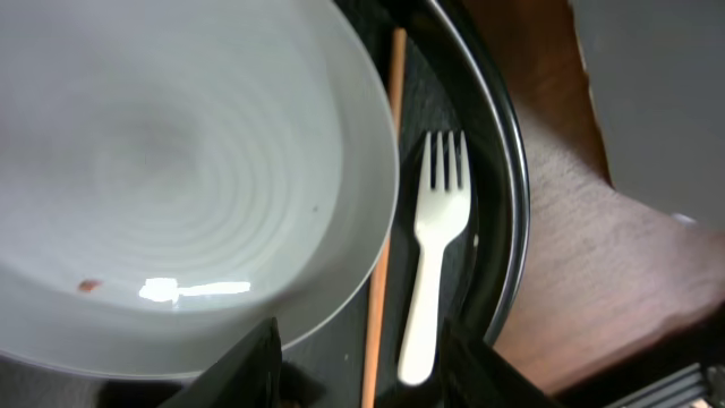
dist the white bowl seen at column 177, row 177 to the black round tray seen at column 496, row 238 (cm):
14
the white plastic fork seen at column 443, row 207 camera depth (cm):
17
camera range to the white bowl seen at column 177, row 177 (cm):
15
